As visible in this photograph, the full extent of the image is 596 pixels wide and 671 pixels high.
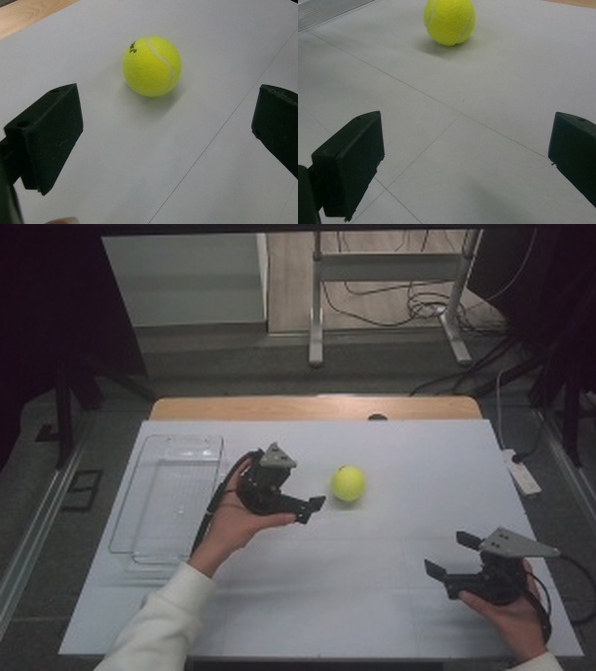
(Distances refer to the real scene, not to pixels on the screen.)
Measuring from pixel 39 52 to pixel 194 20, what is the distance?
9.44 inches

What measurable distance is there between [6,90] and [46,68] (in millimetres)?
51

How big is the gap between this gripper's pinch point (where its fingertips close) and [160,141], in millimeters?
118

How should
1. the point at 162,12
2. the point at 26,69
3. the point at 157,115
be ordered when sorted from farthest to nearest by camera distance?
the point at 162,12 > the point at 26,69 > the point at 157,115

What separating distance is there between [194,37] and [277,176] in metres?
0.221

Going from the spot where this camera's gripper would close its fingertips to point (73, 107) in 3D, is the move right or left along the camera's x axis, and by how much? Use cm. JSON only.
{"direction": "left", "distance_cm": 4.1}

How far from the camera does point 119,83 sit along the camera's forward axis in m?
0.255

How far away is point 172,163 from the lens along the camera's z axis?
0.209 metres

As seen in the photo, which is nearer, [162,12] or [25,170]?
[25,170]

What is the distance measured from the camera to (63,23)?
0.304 meters

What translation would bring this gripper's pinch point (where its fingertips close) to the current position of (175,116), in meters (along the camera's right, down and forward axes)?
(0.024, 0.009, 0.130)

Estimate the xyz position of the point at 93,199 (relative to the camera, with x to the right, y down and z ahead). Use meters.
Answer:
(-0.051, 0.080, 0.186)

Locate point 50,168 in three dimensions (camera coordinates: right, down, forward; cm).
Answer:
(-3.6, 2.1, 7.4)

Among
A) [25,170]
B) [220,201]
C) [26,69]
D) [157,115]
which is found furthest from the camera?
[26,69]

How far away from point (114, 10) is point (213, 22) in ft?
0.536

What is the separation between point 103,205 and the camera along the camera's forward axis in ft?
0.605

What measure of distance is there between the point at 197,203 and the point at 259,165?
0.268 feet

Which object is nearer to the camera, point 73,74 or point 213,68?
point 73,74

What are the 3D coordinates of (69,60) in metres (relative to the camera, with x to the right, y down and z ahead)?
(-0.104, -0.068, 0.268)

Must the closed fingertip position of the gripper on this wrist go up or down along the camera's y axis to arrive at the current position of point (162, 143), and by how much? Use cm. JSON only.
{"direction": "down", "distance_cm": 3.8}

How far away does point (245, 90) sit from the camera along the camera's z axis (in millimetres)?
265

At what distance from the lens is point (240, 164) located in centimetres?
21.3

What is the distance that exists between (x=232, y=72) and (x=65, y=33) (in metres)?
0.244

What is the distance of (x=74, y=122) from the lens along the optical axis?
0.092 metres

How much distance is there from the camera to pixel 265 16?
0.355 metres

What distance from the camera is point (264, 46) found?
31.2cm

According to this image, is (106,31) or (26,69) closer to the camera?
(26,69)
